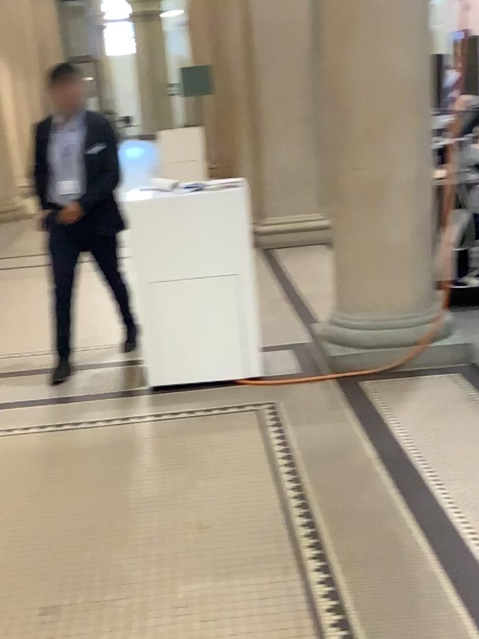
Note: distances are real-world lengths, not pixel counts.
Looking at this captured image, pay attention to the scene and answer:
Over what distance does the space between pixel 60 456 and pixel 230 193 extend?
5.16 feet

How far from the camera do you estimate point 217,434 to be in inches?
165

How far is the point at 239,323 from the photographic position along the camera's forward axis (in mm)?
4870

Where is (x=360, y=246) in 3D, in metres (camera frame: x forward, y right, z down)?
(4.90, 0.61, -0.37)

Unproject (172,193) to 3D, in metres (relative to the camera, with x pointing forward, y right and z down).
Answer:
(4.72, -0.33, -0.62)

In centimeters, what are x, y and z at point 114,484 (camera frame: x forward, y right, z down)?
(374, -50, 65)

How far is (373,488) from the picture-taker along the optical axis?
3502mm

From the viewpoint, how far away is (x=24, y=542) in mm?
3273

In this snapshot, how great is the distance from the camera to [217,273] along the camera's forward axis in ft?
15.6

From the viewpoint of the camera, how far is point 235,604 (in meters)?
2.78

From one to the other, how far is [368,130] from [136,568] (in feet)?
8.55

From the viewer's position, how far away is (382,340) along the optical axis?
5009 mm

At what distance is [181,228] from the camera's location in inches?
186

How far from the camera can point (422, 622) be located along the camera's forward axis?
102 inches
